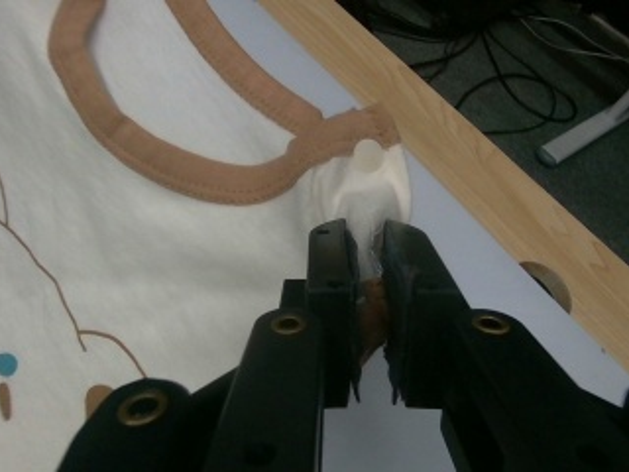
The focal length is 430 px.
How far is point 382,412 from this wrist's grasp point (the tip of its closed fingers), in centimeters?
14.6

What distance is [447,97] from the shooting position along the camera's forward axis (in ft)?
4.542

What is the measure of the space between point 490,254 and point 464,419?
246 millimetres

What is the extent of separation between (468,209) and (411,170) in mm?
61

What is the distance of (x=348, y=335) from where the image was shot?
7.8 cm

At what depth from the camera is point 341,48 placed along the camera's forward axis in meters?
0.417

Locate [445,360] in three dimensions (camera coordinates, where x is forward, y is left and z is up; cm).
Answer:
(7.5, -2.3, -2.2)

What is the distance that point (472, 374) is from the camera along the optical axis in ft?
0.204

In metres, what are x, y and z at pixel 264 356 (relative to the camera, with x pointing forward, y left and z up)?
(0.064, 0.007, -0.018)

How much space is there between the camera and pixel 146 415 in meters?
0.057

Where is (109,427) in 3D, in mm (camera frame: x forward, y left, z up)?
(54, 26, -24)

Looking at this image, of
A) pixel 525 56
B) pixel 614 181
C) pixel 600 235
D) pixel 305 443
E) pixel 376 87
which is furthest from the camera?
pixel 525 56

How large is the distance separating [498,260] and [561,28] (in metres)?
1.870

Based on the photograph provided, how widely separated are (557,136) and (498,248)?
4.273ft

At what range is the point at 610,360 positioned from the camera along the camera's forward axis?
0.267 metres

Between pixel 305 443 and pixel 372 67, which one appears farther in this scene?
pixel 372 67

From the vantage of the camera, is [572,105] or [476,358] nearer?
[476,358]

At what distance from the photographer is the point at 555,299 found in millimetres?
308

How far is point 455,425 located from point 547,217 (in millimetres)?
329

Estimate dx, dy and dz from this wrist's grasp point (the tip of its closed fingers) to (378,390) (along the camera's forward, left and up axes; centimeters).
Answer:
(12.0, -2.4, -7.8)

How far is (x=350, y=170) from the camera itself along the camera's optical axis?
112 millimetres

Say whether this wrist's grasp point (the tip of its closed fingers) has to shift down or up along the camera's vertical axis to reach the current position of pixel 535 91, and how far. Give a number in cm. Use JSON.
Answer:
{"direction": "up", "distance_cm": 51.1}

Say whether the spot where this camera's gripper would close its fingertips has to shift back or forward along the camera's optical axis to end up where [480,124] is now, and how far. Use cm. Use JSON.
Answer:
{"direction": "forward", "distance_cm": 123.0}

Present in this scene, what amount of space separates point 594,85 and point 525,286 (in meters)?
1.646

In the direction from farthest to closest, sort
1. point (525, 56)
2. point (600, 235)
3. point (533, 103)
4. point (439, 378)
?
point (525, 56) → point (533, 103) → point (600, 235) → point (439, 378)

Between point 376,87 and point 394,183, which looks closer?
point 394,183

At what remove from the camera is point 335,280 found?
81 millimetres
